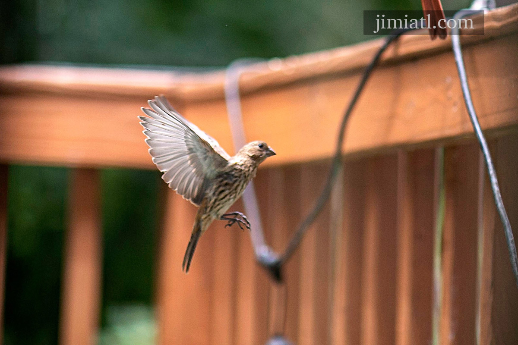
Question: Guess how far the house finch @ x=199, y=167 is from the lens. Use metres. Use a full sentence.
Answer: The house finch @ x=199, y=167 has a depth from the camera of 0.71 m.

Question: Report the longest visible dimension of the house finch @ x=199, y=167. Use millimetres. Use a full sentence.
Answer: From one end to the other, the house finch @ x=199, y=167 is roughly 145 mm.

